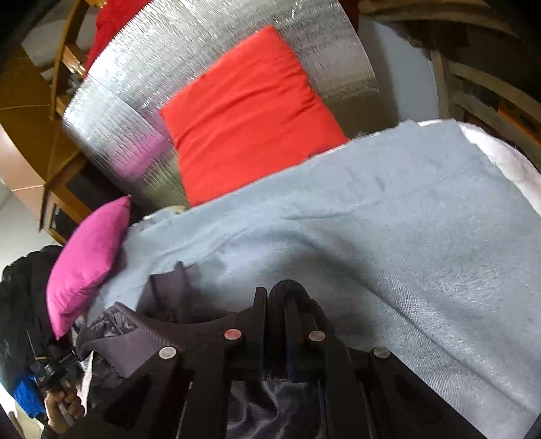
Please report the distance between the lens and the blanket at (388, 235). Tell me briefly. The scene depth at the blanket at (388, 235) is 17.8 cm.
Range to the spot at pixel (179, 399)? Use a full sentence. The scene depth at the spot at pixel (179, 399) is 4.8 cm.
The spot at pixel (377, 166) nearer to the lens than the spot at pixel (342, 74)? Return a boolean. true
Camera distance of the spot at pixel (148, 288)? Use a full sentence. The estimated depth of the spot at pixel (148, 288) from the camera is 31.9 cm.
closer to camera: the spot at pixel (137, 147) or the spot at pixel (165, 221)? Use a full sentence. In this photo, of the spot at pixel (137, 147) and the spot at pixel (165, 221), the one closer to the camera is the spot at pixel (165, 221).
how far is the spot at pixel (342, 74) from the blanket at (388, 235) in real life
Use a full sentence. Between the blanket at (388, 235) and the spot at pixel (342, 74), the distance is 49.2 cm.
Let me know the depth of the spot at pixel (355, 272). Use a full sentence. The distance from the camera to the spot at pixel (355, 272) is 16.9 cm.
